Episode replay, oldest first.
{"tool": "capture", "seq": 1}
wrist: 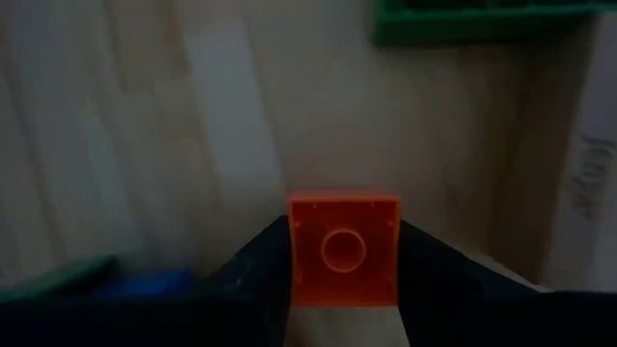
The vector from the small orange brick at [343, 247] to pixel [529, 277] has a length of 0.059m.
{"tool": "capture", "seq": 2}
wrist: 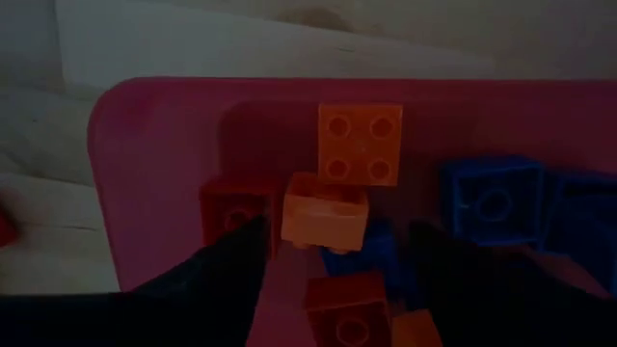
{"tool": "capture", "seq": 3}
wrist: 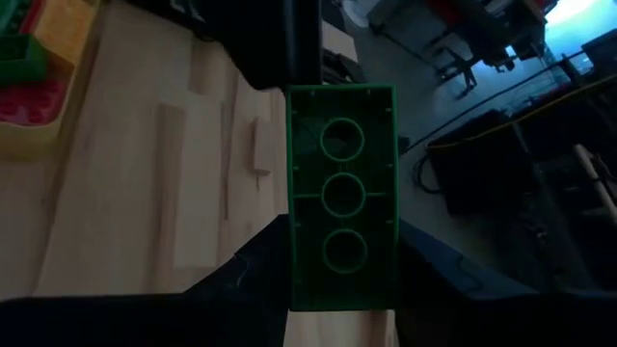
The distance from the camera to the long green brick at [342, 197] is 0.094m.
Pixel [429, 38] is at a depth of 3.349m.
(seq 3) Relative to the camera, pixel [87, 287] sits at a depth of 0.244m.
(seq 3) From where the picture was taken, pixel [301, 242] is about 0.093m away.
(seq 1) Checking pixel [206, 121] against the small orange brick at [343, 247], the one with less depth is the small orange brick at [343, 247].
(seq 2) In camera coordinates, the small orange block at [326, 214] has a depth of 0.115m.
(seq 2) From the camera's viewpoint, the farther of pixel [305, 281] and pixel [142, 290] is pixel [305, 281].
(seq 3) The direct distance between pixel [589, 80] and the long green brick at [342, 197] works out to 2.812m.
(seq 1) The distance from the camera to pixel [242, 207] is 0.114m.
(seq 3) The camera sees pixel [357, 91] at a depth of 0.091m.
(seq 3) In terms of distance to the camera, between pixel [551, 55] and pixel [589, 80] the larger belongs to pixel [551, 55].
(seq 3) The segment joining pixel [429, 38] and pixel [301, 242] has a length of 3.798m.
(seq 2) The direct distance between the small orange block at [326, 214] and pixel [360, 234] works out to 0.015m.
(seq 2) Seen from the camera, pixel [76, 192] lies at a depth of 0.164m.
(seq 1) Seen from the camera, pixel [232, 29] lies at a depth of 0.110m.
